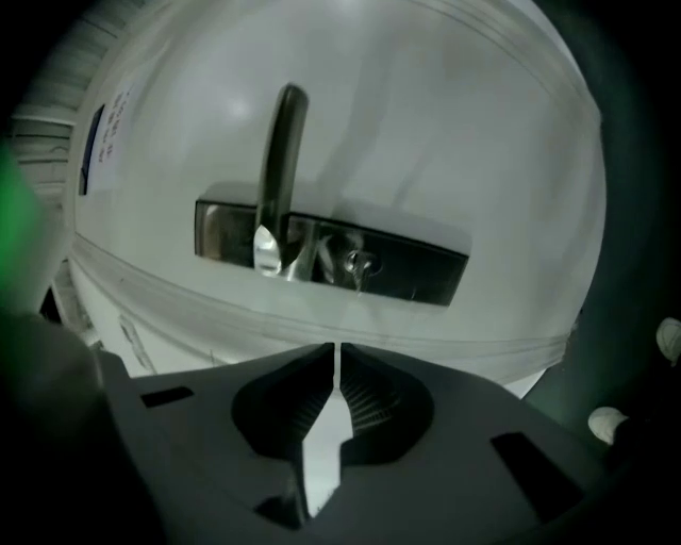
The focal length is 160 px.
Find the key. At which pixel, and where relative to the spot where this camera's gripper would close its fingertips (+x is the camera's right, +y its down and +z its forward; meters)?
[360,264], offset (0.027, -0.058, 0.053)

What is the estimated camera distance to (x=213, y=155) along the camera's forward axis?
0.426 feet

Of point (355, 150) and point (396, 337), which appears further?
point (396, 337)

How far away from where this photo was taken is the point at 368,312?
0.189 meters

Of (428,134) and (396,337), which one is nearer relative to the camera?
(428,134)

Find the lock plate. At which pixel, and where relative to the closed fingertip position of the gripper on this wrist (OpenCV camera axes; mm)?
(416, 266), offset (88, -56, 55)

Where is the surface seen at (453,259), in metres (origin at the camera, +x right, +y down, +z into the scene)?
(0.128, -0.012, 0.159)

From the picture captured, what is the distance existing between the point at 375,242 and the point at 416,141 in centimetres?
11.5

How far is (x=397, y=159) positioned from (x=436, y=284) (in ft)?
0.465

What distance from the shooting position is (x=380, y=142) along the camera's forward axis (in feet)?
0.428

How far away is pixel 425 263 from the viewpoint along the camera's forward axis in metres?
0.160

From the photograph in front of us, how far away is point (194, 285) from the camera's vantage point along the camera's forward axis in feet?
0.588

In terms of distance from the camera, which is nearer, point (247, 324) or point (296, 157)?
point (296, 157)

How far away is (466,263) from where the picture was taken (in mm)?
163

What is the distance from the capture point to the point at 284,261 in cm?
11.4

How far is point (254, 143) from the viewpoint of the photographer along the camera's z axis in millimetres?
129

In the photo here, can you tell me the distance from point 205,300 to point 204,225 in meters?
0.107

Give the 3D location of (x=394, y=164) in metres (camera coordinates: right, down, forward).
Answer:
(0.053, -0.104, 0.137)
